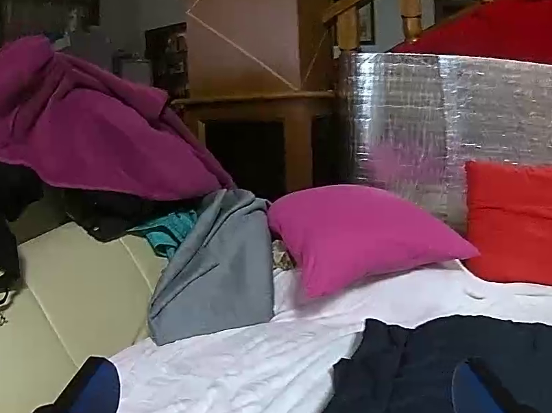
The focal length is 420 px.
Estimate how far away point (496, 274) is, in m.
1.022
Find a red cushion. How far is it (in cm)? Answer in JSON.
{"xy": [529, 216], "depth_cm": 107.2}
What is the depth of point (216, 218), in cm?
99.3
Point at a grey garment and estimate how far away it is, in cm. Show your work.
Pixel: (216, 281)
Edges: (165, 269), (272, 259)
Size in pixels = √((272 - 165)² + (269 - 259)²) = 107 px
Real size ≈ 24.0 cm
Distance = focal length × real size / size in pixels = 420 × 24.0 / 107 = 94.2 cm
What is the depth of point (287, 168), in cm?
125.2
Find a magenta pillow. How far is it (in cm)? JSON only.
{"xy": [345, 235], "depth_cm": 86.4}
